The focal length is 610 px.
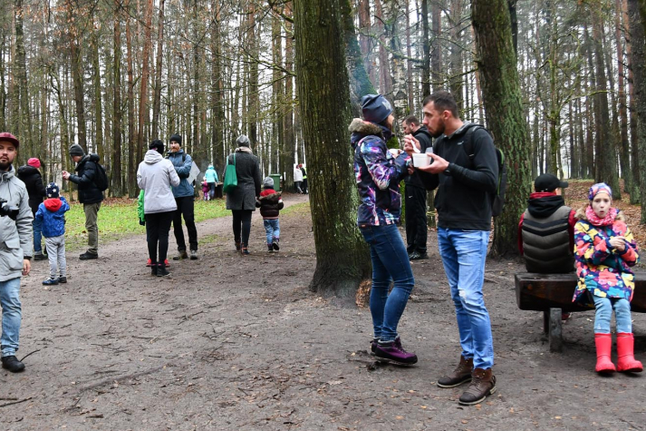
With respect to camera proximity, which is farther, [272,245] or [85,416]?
[272,245]

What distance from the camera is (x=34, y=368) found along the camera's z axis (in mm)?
5142

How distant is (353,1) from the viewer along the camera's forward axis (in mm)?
14288

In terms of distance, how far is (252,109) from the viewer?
61.7ft

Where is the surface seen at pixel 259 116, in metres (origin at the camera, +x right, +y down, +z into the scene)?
(-1.39, -2.16, 12.99)

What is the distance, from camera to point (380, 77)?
2400cm

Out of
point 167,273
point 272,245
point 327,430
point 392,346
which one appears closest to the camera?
point 327,430

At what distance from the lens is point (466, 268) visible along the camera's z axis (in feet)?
13.8

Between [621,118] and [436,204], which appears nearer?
[436,204]

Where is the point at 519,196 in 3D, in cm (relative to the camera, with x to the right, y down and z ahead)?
(281, -29, 885)

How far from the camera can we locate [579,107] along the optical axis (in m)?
38.4

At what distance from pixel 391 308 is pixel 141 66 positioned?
23680 millimetres

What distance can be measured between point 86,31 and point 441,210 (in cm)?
430

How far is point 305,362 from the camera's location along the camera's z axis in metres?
4.95

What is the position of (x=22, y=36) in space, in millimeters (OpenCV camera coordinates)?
(-11286, -6680, 21683)

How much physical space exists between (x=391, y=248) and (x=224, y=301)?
3.29m

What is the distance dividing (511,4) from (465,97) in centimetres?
2629

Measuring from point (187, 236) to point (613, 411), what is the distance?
1172cm

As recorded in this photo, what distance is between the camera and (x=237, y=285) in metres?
8.25

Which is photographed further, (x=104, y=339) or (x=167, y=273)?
(x=167, y=273)

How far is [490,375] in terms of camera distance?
433 cm

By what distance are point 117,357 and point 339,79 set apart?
139 inches

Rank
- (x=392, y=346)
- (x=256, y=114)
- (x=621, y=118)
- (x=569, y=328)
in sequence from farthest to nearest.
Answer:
(x=621, y=118) > (x=256, y=114) > (x=569, y=328) > (x=392, y=346)
